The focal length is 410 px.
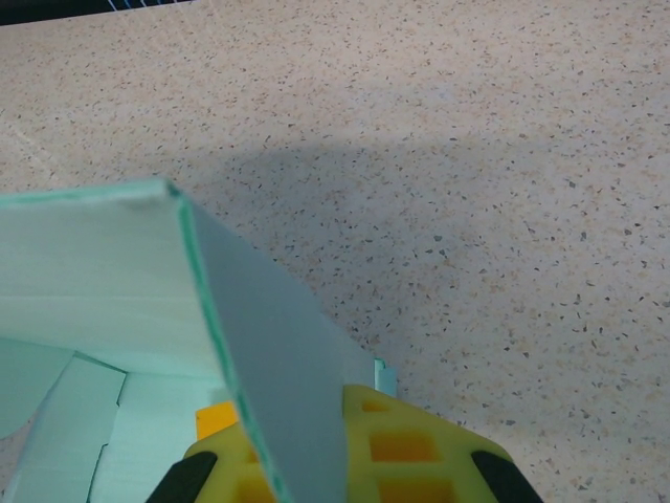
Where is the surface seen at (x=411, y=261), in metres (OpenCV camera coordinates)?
(0.040, 0.003, 0.220)

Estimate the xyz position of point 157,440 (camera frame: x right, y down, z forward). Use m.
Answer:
(-0.088, 0.091, 0.200)

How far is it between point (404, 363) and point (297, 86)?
214 mm

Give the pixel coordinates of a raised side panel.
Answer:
[272,346]

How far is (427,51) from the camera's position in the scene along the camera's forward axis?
0.29 meters

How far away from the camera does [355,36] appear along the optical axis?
12.39 inches

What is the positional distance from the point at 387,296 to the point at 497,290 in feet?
0.18

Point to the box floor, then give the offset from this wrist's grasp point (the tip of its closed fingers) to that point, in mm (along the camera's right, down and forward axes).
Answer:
[94,419], offset (-120, 46, 106)

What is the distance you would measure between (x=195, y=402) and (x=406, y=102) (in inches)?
8.75

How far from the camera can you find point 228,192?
0.27m

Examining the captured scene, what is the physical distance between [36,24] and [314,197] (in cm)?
41.6

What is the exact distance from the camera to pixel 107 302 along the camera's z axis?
96mm

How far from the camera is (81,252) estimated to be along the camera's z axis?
6.6 centimetres

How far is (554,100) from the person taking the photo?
9.77 inches

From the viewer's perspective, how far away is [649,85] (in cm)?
23.8

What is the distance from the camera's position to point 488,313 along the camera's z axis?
0.652 feet

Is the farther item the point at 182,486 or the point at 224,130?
the point at 224,130

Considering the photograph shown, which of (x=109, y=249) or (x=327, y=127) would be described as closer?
(x=109, y=249)
